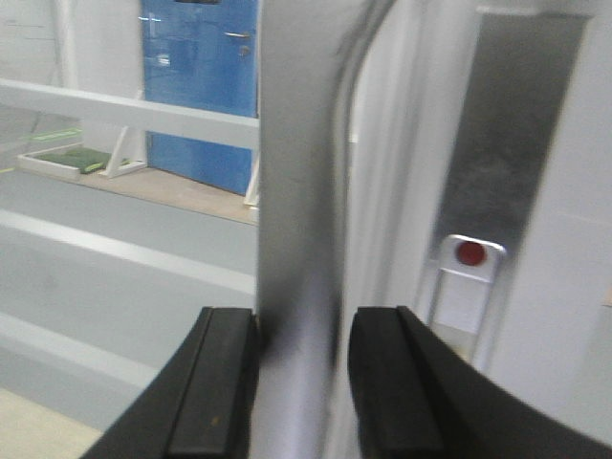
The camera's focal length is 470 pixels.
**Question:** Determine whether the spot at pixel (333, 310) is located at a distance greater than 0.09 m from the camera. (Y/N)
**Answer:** Y.

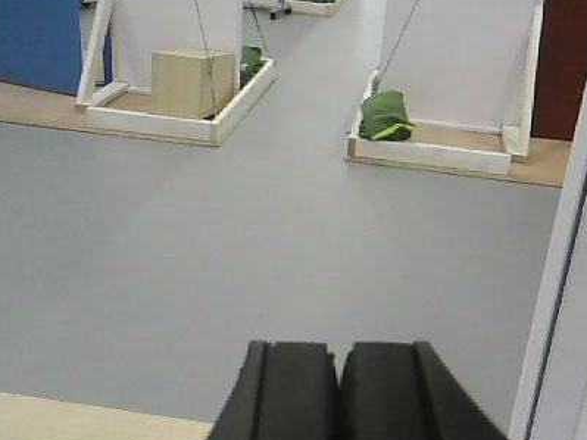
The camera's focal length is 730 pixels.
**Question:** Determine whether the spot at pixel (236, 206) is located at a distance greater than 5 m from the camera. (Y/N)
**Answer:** N.

